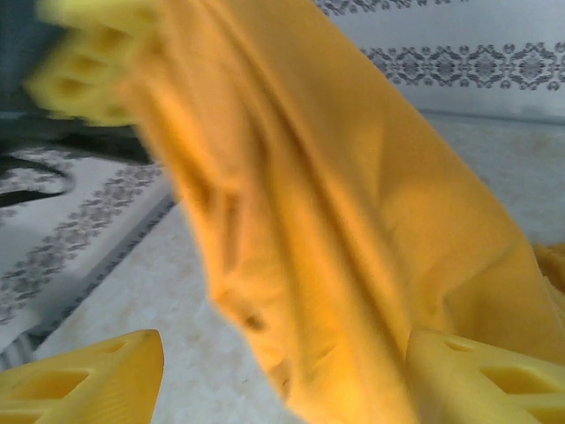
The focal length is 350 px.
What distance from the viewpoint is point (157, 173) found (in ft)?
2.475

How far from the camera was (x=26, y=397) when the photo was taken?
63mm

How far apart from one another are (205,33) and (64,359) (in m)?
0.093

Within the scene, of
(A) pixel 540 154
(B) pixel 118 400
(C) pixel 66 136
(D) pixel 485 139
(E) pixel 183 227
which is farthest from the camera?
(E) pixel 183 227

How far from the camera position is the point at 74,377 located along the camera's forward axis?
2.67 inches

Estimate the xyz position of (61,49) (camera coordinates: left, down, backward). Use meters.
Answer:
(0.063, -0.047, -0.097)

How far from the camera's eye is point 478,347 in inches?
3.13

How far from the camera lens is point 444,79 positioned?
0.574 meters

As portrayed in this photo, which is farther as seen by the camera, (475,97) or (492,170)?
(475,97)

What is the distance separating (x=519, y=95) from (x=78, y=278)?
2.777 ft

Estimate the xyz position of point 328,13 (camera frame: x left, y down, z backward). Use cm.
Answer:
(-8.3, -36.2, -61.7)

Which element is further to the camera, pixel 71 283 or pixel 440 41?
pixel 71 283

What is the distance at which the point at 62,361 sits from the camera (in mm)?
69

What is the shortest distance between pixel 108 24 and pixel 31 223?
0.653 m

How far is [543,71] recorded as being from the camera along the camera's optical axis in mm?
477

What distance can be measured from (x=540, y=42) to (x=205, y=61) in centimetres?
53.8

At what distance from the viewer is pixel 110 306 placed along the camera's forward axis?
0.601 metres
